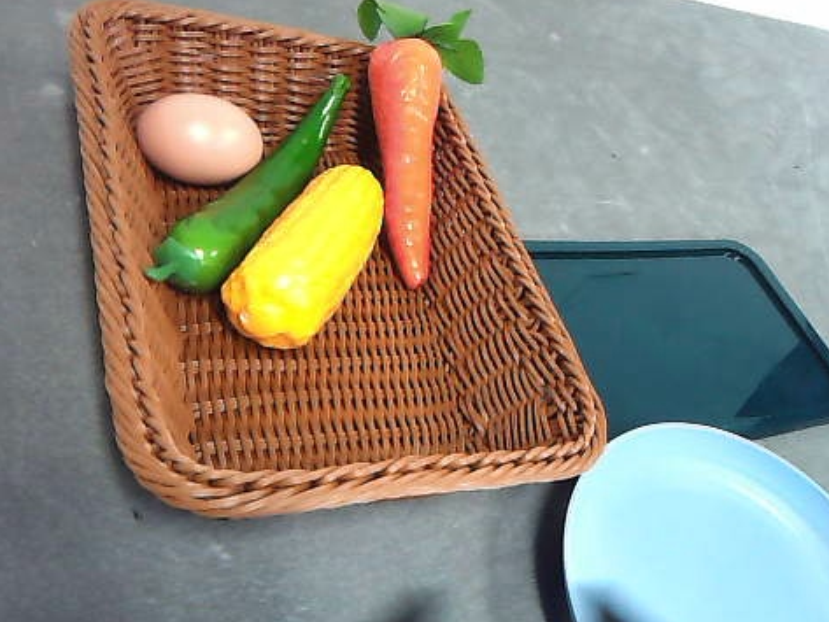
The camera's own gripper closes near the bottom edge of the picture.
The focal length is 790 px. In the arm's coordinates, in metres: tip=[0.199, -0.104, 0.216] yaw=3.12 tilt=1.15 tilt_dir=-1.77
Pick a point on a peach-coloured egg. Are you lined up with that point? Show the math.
Peach-coloured egg: pixel (200, 139)
Spot straight below the gripper: below the image
Gap right in the image ≈ -0.113 m
Gap up in the image ≈ 0.303 m
Image right, in the arm's axes = (cos(yaw), sin(yaw)) = (cos(3.12), sin(3.12)) = (-1.000, 0.022)
Image up, in the arm's axes = (-sin(yaw), cos(yaw)) = (-0.022, -1.000)
Move = gap right * image right + gap up * image up = -0.113 * (-1.000, 0.022) + 0.303 * (-0.022, -1.000) = (0.106, -0.305) m
New position = tip + move = (0.199, -0.104) + (0.106, -0.305) = (0.305, -0.409) m
Length of the move = sqrt(0.106^2 + (-0.305)^2) = 0.323 m
Lined up (within 0.02 m)? 0.323 >= 0.02, so no
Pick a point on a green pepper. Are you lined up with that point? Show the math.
Green pepper: pixel (207, 240)
Spot straight below the gripper: below the image
Gap right in the image ≈ -0.092 m
Gap up in the image ≈ 0.233 m
Image right, in the arm's axes = (cos(yaw), sin(yaw)) = (cos(3.12), sin(3.12)) = (-1.000, 0.022)
Image up, in the arm's axes = (-sin(yaw), cos(yaw)) = (-0.022, -1.000)
Move = gap right * image right + gap up * image up = -0.092 * (-1.000, 0.022) + 0.233 * (-0.022, -1.000) = (0.087, -0.235) m
New position = tip + move = (0.199, -0.104) + (0.087, -0.235) = (0.286, -0.339) m
Length of the move = sqrt(0.087^2 + (-0.235)^2) = 0.251 m
Lined up (within 0.02 m)? 0.251 >= 0.02, so no
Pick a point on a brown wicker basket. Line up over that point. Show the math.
Brown wicker basket: pixel (446, 388)
Spot straight below the gripper: below the image
Gap right in the image ≈ 0.029 m
Gap up in the image ≈ 0.225 m
Image right, in the arm's axes = (cos(yaw), sin(yaw)) = (cos(3.12), sin(3.12)) = (-1.000, 0.022)
Image up, in the arm's axes = (-sin(yaw), cos(yaw)) = (-0.022, -1.000)
Move = gap right * image right + gap up * image up = 0.029 * (-1.000, 0.022) + 0.225 * (-0.022, -1.000) = (-0.034, -0.224) m
New position = tip + move = (0.199, -0.104) + (-0.034, -0.224) = (0.165, -0.328) m
Length of the move = sqrt((-0.034)^2 + (-0.224)^2) = 0.227 m
Already lined up (within 0.02 m)? 0.227 >= 0.02, so no
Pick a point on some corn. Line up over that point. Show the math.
Corn: pixel (293, 279)
Spot straight below the gripper: below the image
Gap right in the image ≈ -0.053 m
Gap up in the image ≈ 0.212 m
Image right, in the arm's axes = (cos(yaw), sin(yaw)) = (cos(3.12), sin(3.12)) = (-1.000, 0.022)
Image up, in the arm's axes = (-sin(yaw), cos(yaw)) = (-0.022, -1.000)
Move = gap right * image right + gap up * image up = -0.053 * (-1.000, 0.022) + 0.212 * (-0.022, -1.000) = (0.048, -0.213) m
New position = tip + move = (0.199, -0.104) + (0.048, -0.213) = (0.247, -0.317) m
Length of the move = sqrt(0.048^2 + (-0.213)^2) = 0.218 m
Already lined up (within 0.02 m)? 0.218 >= 0.02, so no
